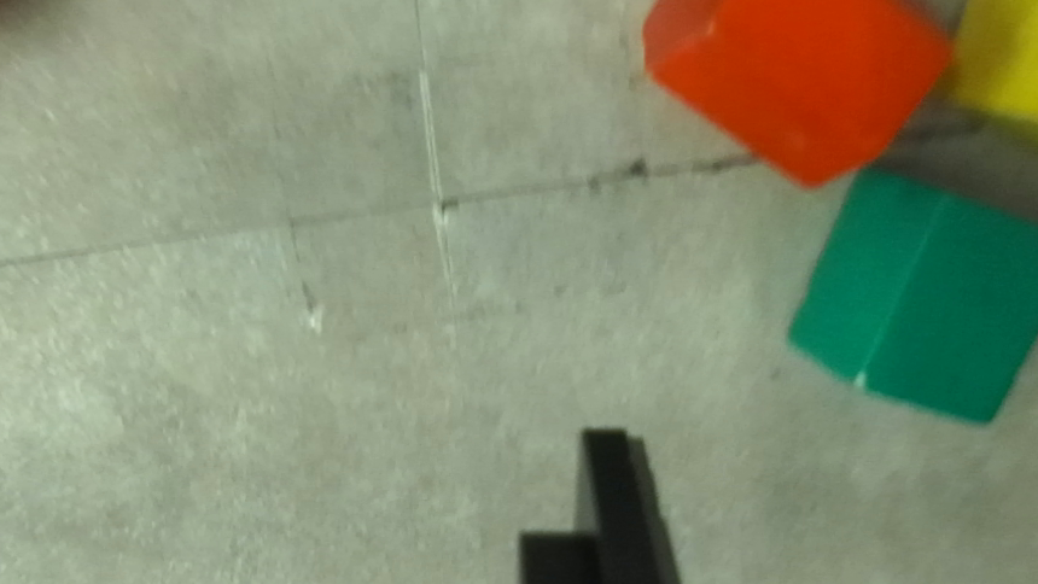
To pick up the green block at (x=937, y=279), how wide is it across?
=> 4.3cm
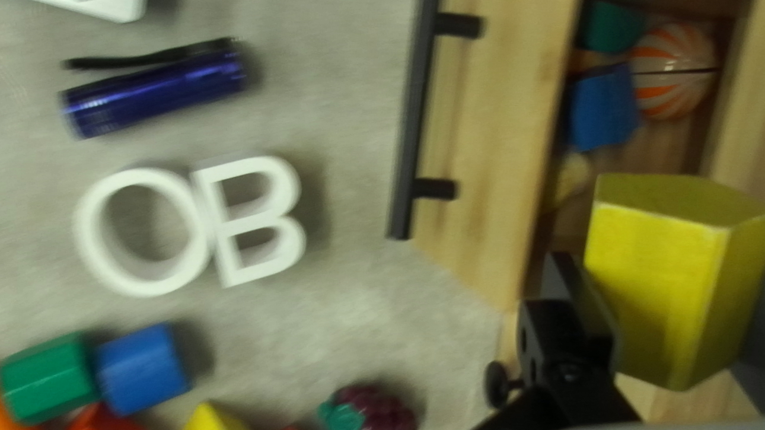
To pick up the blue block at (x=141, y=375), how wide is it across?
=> 4.3cm
